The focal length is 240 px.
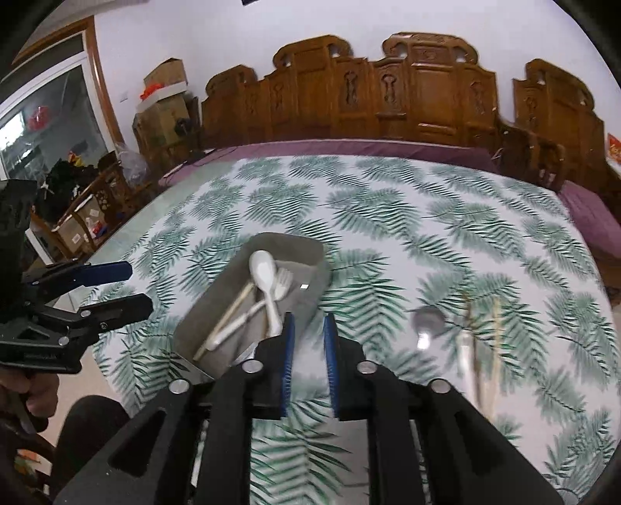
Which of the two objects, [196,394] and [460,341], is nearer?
[196,394]

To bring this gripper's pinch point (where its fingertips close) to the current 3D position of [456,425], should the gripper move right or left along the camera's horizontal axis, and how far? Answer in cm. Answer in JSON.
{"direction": "right", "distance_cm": 4.1}

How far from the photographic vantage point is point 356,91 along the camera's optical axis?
1060 mm

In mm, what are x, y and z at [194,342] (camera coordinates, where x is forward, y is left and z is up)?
(263, 143, -100)

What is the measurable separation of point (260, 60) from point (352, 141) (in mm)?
929

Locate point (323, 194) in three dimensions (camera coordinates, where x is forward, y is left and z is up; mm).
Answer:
(514, -33, 150)

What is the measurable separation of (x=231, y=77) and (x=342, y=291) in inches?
72.66

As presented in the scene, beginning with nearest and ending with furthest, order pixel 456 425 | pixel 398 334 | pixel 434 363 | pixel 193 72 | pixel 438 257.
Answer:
1. pixel 456 425
2. pixel 434 363
3. pixel 398 334
4. pixel 438 257
5. pixel 193 72

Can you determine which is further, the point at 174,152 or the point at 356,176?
the point at 174,152

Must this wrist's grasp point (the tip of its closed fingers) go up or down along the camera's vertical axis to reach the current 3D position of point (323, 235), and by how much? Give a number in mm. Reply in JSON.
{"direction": "up", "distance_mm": 82}

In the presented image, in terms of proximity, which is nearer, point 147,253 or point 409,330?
point 409,330

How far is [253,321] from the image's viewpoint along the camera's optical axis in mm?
296

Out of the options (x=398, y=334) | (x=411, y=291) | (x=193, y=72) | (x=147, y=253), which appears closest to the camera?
(x=398, y=334)

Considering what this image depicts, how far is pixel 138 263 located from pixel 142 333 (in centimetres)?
23.1

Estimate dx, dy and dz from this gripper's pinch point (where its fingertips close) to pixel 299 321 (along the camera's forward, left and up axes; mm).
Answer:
(127, 11, -28)

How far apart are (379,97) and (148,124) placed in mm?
1779

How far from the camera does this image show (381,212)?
1.379 feet

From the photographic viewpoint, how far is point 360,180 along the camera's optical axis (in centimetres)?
53.9

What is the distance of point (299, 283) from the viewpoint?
33.0 cm

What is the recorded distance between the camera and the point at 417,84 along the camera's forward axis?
88.6 cm

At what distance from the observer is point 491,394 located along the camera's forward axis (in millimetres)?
165

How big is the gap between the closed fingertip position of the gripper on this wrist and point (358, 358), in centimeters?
4.5

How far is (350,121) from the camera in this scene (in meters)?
1.169

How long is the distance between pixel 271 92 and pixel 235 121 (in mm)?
385

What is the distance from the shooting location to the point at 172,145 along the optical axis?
4.995ft

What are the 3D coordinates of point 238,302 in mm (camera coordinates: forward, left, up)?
(322, 99, -56)
